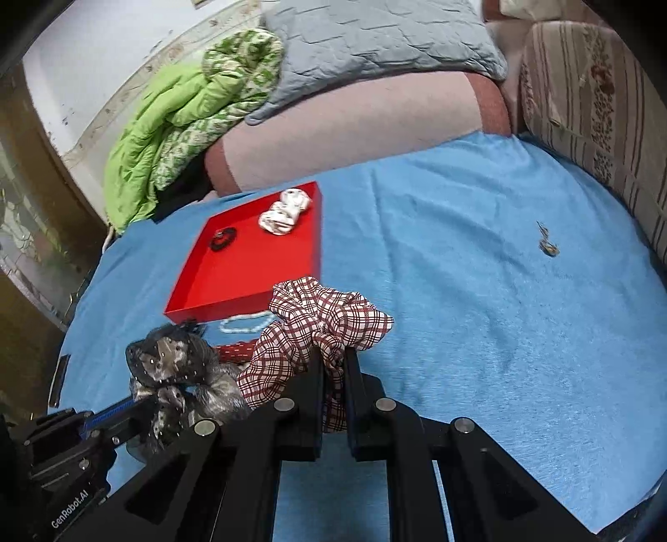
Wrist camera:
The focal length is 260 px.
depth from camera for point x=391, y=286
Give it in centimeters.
Approximately 27.6 centimeters.

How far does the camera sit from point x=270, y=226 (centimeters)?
Somewhere near 39.2 centimeters.

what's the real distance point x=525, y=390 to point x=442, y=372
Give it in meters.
I get 0.079 meters.

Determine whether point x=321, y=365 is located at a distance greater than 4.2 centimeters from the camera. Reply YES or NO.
YES

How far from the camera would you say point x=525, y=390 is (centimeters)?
Roughly 15.4 centimeters.

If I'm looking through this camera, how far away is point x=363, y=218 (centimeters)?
Approximately 36.6 centimeters.

